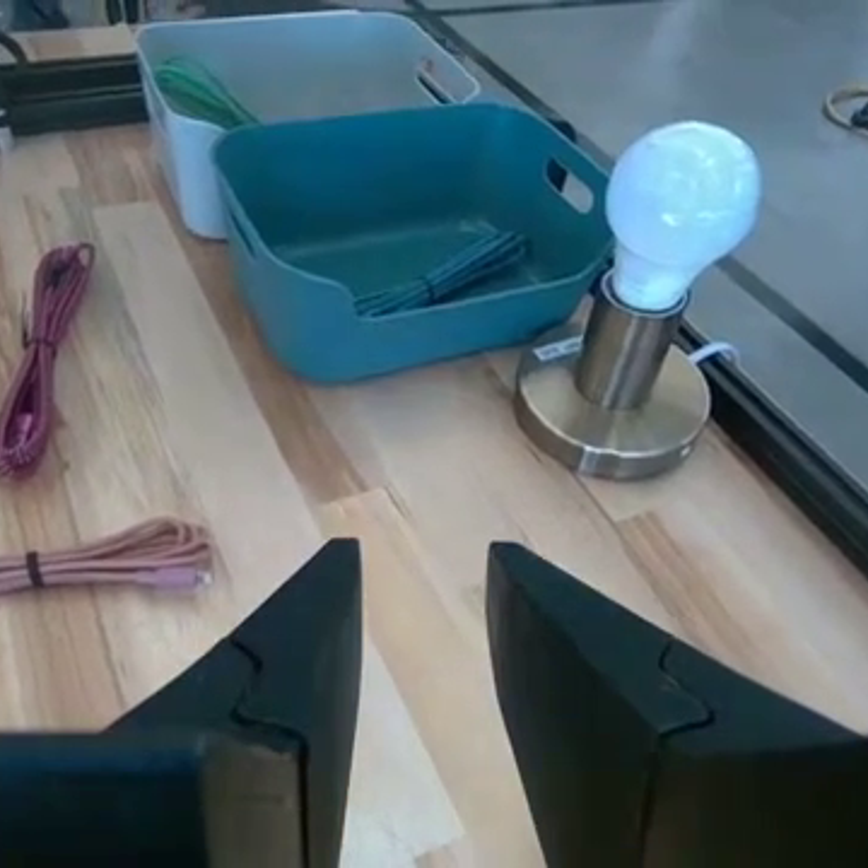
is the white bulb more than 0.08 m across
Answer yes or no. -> No
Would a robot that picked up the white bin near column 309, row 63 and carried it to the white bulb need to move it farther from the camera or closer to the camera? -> Closer
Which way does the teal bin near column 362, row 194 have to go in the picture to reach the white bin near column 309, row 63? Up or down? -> Up
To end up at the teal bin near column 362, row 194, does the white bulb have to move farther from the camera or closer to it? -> Farther
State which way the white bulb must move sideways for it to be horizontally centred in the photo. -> Left
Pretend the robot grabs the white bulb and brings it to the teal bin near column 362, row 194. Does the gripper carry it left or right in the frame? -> Left
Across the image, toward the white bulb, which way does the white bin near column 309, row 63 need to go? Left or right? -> Right
